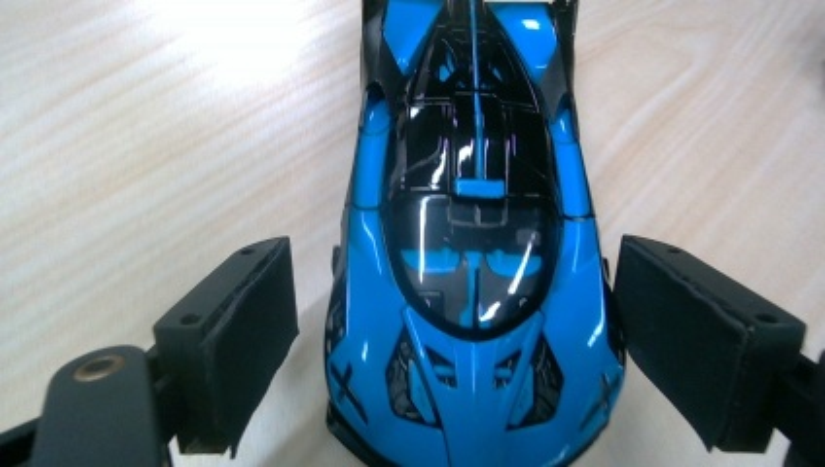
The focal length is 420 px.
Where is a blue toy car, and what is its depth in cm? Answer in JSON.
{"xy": [473, 347], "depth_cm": 8.4}
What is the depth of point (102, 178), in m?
0.133
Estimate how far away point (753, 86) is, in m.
0.164
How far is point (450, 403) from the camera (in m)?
0.081
